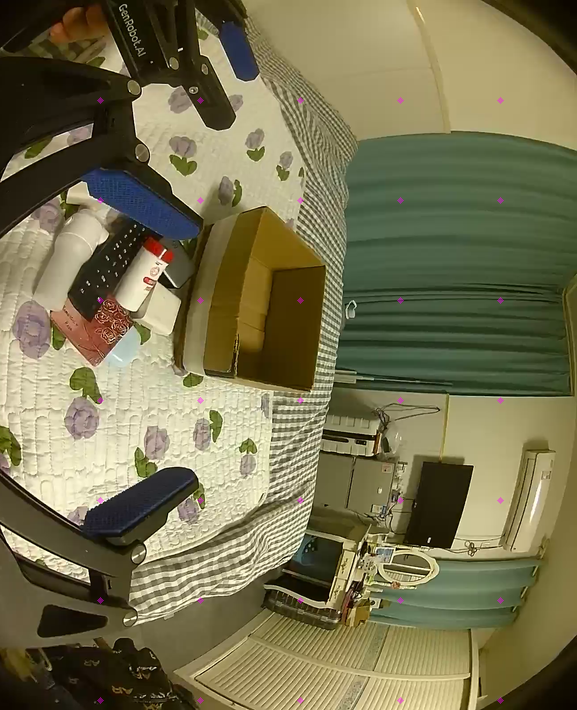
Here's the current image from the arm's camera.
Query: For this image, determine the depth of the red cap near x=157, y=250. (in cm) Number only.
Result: 24.1
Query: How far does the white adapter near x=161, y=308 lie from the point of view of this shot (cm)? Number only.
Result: 28.7
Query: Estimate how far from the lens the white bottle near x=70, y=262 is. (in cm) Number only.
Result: 17.7
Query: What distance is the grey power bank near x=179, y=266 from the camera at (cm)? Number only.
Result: 30.0
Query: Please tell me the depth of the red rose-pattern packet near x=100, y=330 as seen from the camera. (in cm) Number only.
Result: 22.0
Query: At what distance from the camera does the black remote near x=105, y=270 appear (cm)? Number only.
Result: 21.5
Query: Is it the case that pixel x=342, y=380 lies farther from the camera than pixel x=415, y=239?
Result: Yes
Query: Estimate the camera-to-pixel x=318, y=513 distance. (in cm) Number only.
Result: 202.0
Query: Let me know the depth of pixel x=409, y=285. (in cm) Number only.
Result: 219.9
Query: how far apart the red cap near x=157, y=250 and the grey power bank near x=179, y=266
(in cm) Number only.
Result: 5.9
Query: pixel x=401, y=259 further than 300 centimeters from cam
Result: No
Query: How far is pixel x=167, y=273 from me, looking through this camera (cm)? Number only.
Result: 28.9
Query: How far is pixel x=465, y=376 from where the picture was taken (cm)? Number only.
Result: 189.7
